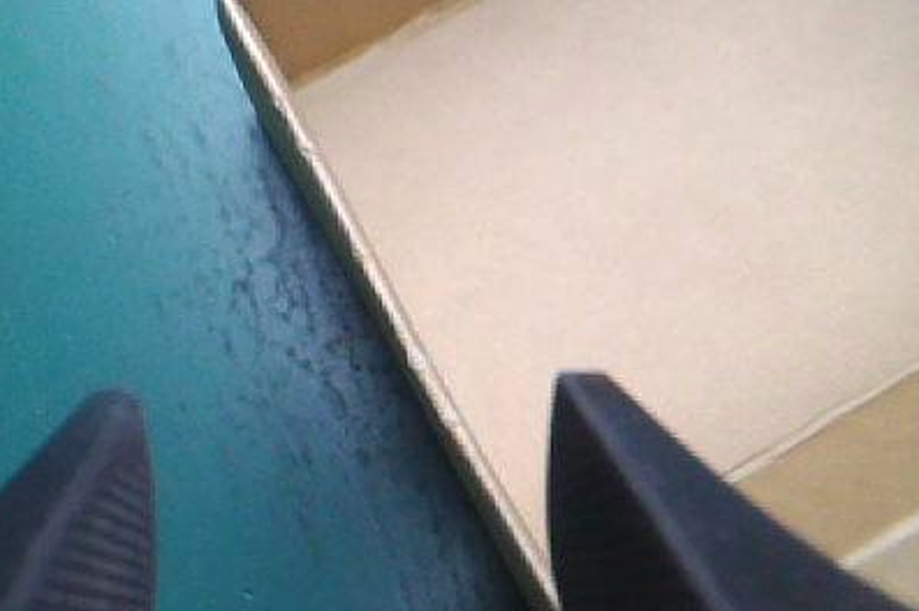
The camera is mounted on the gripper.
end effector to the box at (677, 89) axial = 26.7 cm
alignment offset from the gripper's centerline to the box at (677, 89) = right by 11.5 cm, then down by 4.0 cm
